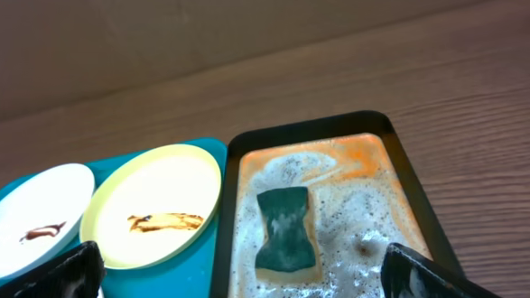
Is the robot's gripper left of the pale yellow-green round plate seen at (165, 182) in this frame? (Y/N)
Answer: N.
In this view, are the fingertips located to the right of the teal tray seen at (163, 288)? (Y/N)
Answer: Y.
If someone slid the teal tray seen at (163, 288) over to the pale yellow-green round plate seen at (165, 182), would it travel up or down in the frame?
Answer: Up.
